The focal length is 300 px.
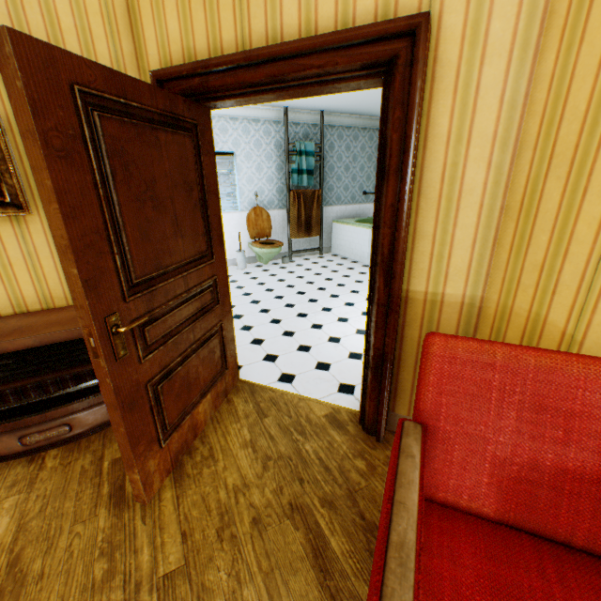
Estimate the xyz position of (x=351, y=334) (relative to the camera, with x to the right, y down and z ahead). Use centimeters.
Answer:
(63, 42, 372)

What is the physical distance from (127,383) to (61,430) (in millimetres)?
1073

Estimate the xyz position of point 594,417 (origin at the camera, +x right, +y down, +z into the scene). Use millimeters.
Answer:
(1007, 400, 1028)

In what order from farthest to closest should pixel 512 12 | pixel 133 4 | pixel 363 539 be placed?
pixel 133 4 → pixel 363 539 → pixel 512 12

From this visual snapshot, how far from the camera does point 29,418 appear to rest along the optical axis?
2021 millimetres

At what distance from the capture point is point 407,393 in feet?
7.02

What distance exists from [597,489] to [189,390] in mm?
2085

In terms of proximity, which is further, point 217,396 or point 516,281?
point 217,396

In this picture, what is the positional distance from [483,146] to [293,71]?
106cm

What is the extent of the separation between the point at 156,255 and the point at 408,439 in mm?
1541

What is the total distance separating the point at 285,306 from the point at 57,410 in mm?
2979

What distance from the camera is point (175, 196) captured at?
70.7 inches

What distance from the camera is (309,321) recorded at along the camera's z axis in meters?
4.09

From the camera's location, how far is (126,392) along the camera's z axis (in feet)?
5.13

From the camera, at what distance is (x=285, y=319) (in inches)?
163

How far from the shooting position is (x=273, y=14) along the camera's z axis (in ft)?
5.45

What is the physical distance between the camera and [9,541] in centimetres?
161

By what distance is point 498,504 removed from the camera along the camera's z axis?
113cm

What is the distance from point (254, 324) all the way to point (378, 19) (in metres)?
3.23

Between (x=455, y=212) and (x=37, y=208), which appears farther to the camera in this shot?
(x=37, y=208)

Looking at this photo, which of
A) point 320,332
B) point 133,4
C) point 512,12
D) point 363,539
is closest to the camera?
point 512,12

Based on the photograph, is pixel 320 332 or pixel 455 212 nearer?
pixel 455 212

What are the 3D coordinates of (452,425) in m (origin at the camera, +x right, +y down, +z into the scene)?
(0.60, 0.50, 1.19)
